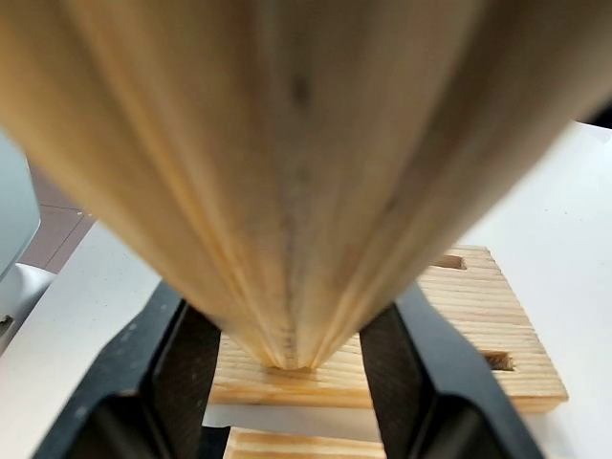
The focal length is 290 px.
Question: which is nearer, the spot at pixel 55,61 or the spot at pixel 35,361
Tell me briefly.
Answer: The nearer one is the spot at pixel 55,61.

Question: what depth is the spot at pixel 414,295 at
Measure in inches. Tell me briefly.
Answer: The spot at pixel 414,295 sits about 2.7 inches away.

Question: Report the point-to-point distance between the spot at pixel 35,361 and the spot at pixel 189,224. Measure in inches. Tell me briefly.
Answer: ~8.4 inches

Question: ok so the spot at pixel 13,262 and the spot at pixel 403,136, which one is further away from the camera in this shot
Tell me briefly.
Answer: The spot at pixel 13,262.

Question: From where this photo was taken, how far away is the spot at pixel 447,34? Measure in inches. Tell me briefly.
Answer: Roughly 1.2 inches.

